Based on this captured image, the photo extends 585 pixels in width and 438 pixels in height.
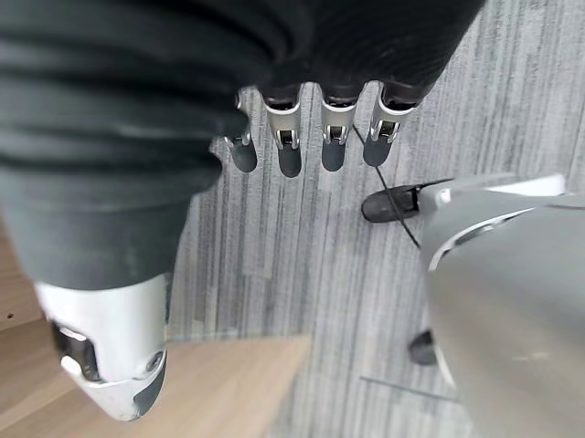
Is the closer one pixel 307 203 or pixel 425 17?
pixel 425 17

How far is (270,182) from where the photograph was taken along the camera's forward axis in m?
0.659

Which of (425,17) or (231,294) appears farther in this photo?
(231,294)

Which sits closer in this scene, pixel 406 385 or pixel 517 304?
pixel 517 304

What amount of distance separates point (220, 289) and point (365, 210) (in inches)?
15.64

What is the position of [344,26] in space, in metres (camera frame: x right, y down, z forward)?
(0.014, -0.045, 0.062)

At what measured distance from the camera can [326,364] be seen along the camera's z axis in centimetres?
67.4

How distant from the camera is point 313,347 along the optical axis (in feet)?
2.219

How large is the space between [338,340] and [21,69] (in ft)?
2.284

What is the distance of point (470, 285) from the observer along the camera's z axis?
0.140 m

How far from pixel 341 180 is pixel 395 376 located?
44.6 centimetres

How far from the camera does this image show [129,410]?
0.080m

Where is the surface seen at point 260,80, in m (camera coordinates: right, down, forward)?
(-0.005, -0.038, 0.070)

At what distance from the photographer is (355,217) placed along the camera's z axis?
2.028 feet

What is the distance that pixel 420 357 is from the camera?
601mm

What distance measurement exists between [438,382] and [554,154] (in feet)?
1.627

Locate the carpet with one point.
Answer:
(302, 256)

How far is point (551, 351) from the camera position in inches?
3.95
